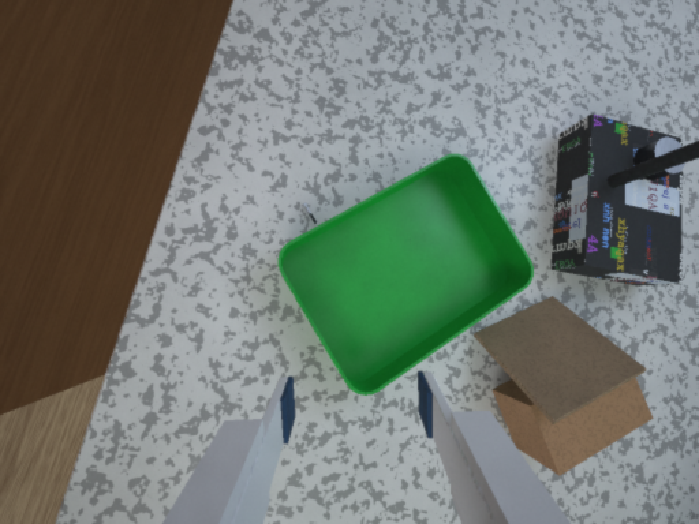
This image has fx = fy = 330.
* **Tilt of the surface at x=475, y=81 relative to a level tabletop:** 0 deg
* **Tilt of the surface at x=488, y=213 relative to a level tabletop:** 90 deg
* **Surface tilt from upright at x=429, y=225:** 90 deg
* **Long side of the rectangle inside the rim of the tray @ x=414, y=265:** 6.5 inches
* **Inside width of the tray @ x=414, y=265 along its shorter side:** 4.5 inches
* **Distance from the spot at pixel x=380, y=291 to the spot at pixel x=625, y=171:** 8.4 inches
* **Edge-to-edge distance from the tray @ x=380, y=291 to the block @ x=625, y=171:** 1.7 inches
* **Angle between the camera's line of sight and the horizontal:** 78 deg
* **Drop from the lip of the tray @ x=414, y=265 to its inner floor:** 1.2 inches
